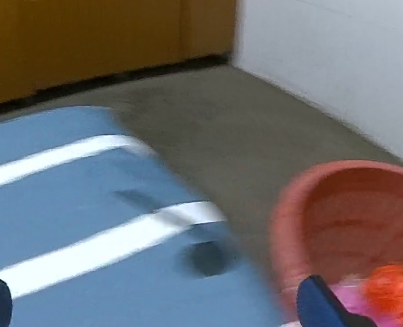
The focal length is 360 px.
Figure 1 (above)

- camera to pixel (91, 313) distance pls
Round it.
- 0.2 m
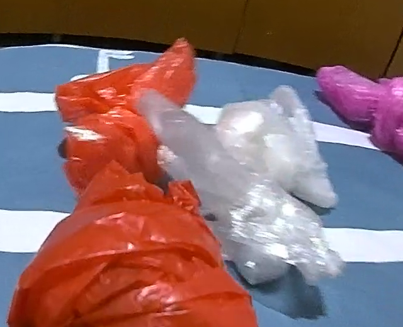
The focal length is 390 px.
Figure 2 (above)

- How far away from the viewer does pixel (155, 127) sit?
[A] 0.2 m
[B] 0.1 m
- [A] 0.2 m
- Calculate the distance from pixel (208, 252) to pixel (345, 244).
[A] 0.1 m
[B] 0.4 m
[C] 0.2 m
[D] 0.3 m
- [C] 0.2 m
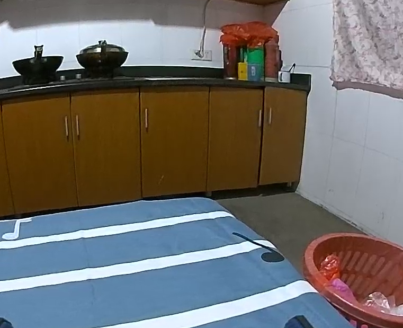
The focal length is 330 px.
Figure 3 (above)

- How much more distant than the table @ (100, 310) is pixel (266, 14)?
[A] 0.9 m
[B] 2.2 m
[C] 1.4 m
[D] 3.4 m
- [B] 2.2 m
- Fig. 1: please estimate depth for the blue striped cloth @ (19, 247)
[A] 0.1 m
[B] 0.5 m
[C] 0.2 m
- [C] 0.2 m
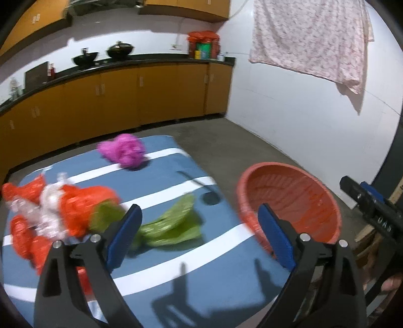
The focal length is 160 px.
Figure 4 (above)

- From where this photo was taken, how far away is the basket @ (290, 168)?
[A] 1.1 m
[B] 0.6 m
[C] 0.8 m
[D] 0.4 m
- [D] 0.4 m
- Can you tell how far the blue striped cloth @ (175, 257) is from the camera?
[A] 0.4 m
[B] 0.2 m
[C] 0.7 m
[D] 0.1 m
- [B] 0.2 m
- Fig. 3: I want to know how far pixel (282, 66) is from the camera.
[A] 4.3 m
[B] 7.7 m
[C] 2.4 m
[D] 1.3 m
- [C] 2.4 m
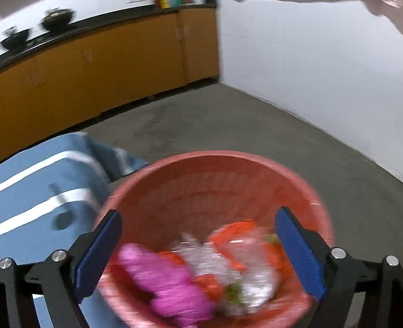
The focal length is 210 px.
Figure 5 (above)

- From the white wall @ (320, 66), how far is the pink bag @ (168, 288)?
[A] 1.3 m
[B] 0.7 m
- [A] 1.3 m
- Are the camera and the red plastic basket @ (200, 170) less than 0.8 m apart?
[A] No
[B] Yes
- [B] Yes
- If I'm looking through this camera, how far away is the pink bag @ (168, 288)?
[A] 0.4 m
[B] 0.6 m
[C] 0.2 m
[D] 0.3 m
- [C] 0.2 m
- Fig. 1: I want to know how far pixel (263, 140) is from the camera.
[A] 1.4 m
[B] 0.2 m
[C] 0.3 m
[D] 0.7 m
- [A] 1.4 m
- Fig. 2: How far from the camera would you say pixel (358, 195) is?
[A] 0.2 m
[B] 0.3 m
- [B] 0.3 m
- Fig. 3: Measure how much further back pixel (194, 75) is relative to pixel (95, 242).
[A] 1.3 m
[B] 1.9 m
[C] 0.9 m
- [B] 1.9 m
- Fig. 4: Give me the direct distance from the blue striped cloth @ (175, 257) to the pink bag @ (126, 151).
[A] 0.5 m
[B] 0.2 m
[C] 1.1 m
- [B] 0.2 m
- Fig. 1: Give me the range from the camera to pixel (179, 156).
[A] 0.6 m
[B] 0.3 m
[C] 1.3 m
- [C] 1.3 m
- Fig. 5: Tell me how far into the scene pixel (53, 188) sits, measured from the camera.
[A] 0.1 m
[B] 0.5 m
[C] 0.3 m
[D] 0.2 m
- [C] 0.3 m
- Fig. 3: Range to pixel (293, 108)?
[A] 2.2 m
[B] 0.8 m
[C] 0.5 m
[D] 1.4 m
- [A] 2.2 m
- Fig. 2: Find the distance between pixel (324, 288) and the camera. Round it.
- 0.2 m
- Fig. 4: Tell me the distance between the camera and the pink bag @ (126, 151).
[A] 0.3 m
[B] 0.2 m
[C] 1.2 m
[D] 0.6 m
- [A] 0.3 m
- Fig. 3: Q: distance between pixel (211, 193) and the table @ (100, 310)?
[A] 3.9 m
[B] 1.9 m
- [B] 1.9 m
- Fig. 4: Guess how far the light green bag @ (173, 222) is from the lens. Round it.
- 0.2 m
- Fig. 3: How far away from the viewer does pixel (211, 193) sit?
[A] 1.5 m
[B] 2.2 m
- [B] 2.2 m
